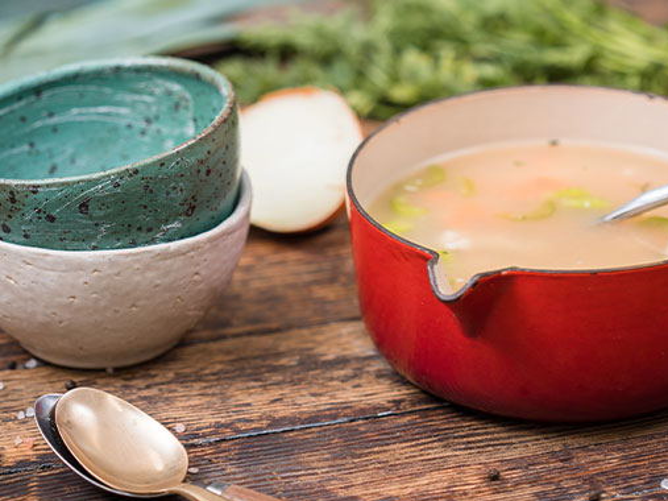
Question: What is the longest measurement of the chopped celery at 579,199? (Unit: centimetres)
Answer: 2.5 cm

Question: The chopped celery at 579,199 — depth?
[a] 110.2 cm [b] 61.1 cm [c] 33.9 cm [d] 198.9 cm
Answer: [b]

